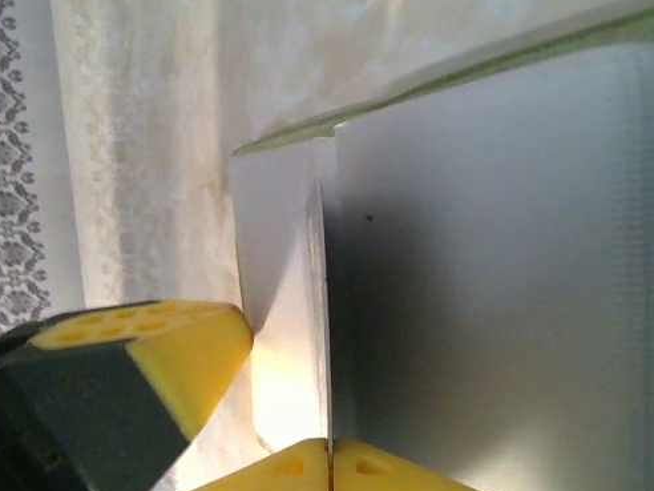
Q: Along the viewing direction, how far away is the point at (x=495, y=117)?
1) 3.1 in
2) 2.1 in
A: 1
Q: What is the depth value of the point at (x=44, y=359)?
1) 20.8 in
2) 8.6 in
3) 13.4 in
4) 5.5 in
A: 4
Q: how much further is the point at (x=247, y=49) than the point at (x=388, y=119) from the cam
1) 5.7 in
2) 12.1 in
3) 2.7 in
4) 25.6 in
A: 3
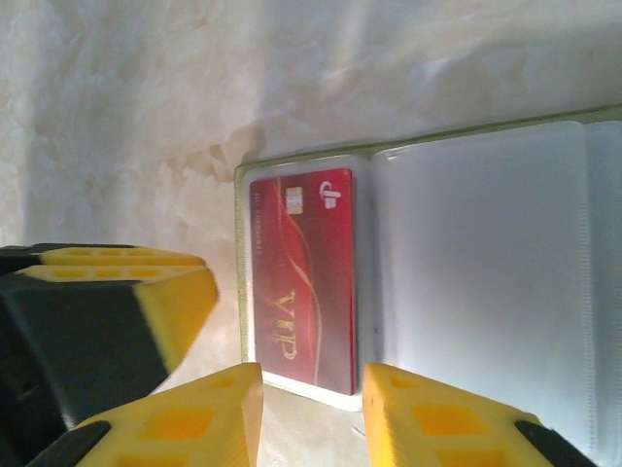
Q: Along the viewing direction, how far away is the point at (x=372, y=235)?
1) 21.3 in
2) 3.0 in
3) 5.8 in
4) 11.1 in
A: 3
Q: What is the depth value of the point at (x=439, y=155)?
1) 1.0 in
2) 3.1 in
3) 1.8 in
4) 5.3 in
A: 4
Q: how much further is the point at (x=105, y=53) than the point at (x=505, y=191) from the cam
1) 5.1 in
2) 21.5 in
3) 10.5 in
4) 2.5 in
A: 1
